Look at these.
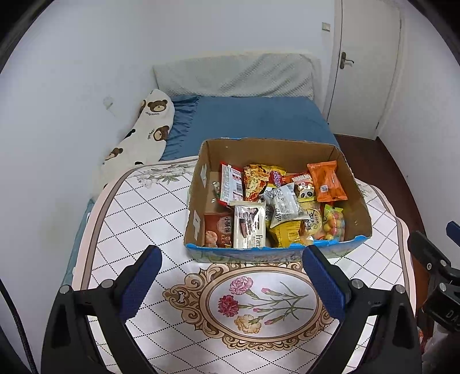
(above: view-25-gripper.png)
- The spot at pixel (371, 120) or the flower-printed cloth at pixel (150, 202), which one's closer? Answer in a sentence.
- Of the spot at pixel (371, 120) and the flower-printed cloth at pixel (150, 202), the one nearer the lens is the flower-printed cloth at pixel (150, 202).
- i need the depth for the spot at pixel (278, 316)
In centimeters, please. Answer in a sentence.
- Seen from the camera, the spot at pixel (278, 316) lies at a depth of 27.8 centimetres.
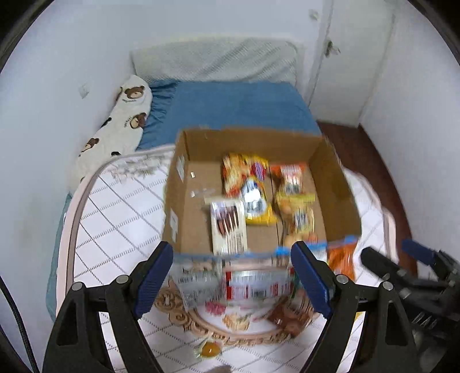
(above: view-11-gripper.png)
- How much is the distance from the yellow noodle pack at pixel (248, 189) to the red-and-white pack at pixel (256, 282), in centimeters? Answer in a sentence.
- The real-world distance between the yellow noodle pack at pixel (248, 189) and the red-and-white pack at pixel (256, 282) is approximately 18.6 centimetres.
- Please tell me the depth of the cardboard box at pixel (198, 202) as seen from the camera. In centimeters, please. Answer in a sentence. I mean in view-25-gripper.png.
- The camera depth at the cardboard box at pixel (198, 202) is 35.5 centimetres.
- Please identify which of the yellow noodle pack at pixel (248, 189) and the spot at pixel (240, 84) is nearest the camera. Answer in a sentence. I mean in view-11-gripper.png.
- Out of the yellow noodle pack at pixel (248, 189) and the spot at pixel (240, 84), closest to the camera is the yellow noodle pack at pixel (248, 189).
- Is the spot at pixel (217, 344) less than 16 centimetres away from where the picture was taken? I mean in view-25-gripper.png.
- nope
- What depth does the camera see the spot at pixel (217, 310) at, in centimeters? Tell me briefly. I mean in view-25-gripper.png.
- The spot at pixel (217, 310) sits 29.6 centimetres from the camera.
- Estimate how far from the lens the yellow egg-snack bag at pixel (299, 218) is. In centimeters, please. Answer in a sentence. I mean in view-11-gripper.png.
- From where the picture was taken, the yellow egg-snack bag at pixel (299, 218) is about 32.2 centimetres away.
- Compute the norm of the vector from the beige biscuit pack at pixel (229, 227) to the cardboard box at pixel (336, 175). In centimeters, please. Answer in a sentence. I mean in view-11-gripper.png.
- distance from the beige biscuit pack at pixel (229, 227) to the cardboard box at pixel (336, 175) is roughly 25.5 centimetres
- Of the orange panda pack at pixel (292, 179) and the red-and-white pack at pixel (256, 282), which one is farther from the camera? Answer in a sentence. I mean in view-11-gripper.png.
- Of the red-and-white pack at pixel (256, 282) and the orange panda pack at pixel (292, 179), the more distant from the viewpoint is the orange panda pack.
